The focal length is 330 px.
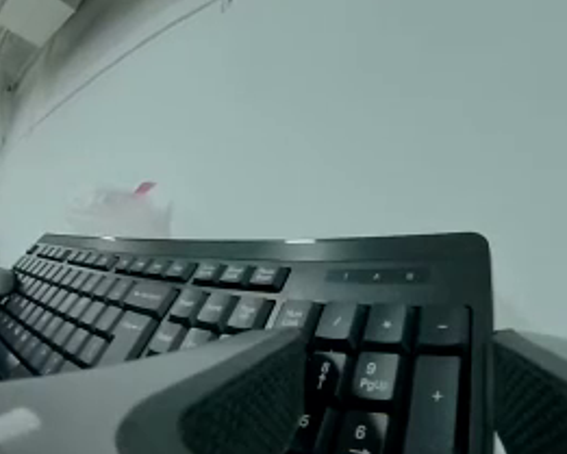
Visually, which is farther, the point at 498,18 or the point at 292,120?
the point at 292,120

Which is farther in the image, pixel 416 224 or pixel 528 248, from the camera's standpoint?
pixel 416 224

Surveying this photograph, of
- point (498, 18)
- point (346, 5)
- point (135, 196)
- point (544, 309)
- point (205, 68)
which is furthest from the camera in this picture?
point (205, 68)

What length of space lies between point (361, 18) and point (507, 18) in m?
0.38

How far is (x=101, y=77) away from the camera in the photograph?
1.80m

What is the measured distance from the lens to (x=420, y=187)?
588 millimetres

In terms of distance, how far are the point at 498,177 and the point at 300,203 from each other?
43.1 cm

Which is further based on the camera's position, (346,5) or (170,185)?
(170,185)

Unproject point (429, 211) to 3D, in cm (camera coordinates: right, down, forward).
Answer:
(26.7, -2.3, 57.2)

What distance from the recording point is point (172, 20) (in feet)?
4.54

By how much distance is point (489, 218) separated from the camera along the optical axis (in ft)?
1.64

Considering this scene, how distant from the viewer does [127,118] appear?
1.43 metres

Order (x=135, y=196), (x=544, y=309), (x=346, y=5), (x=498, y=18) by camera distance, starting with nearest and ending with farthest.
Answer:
(x=544, y=309) < (x=498, y=18) < (x=346, y=5) < (x=135, y=196)

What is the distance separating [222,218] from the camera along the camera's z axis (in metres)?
0.91

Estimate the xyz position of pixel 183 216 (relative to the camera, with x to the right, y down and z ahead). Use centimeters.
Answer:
(-29.8, -2.8, 102.4)

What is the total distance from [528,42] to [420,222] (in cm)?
44.6

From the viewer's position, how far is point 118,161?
1.38m

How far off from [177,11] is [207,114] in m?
0.75

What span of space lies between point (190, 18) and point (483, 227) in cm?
141.9

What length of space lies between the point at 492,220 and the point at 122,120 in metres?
1.52

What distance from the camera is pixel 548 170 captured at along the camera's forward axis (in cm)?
43.9

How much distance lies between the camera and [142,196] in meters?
1.03

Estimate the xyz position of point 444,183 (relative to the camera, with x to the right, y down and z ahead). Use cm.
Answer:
(29.6, -7.6, 55.9)
